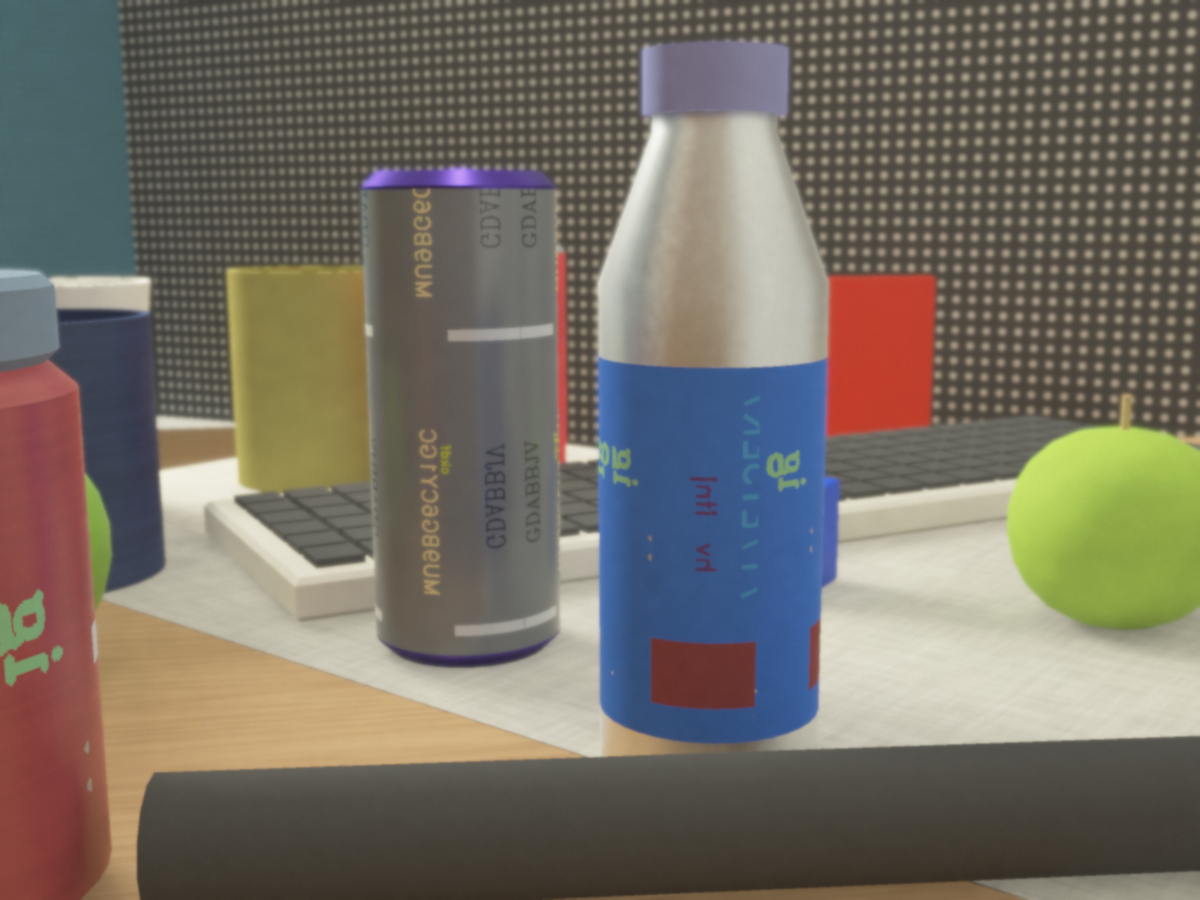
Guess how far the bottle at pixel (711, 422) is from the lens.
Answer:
0.27 metres or so.
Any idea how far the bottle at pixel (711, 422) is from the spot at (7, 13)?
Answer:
Approximately 4.80 metres.
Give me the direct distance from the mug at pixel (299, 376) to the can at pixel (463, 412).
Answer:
I get 0.26 metres.
